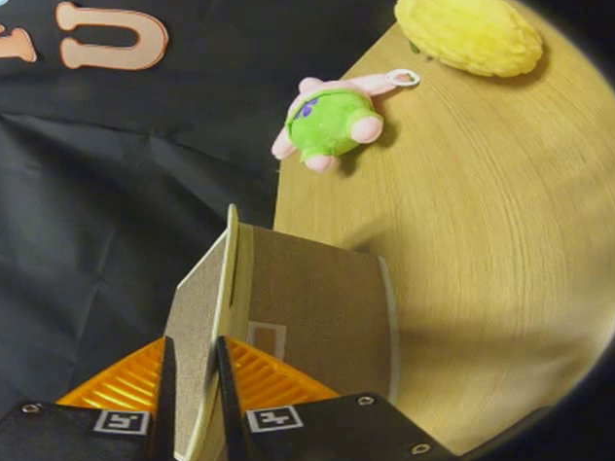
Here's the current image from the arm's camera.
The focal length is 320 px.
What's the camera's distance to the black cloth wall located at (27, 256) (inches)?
Estimated at 23.5 in.
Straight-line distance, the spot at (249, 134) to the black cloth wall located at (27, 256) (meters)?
About 0.729 m, straight-line.
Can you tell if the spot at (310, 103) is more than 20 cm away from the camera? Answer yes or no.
yes
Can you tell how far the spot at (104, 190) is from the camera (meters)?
Estimated at 0.776 m.
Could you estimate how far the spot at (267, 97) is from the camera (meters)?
It's 0.698 m away.
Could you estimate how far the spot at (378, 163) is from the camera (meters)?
It's about 0.390 m away.
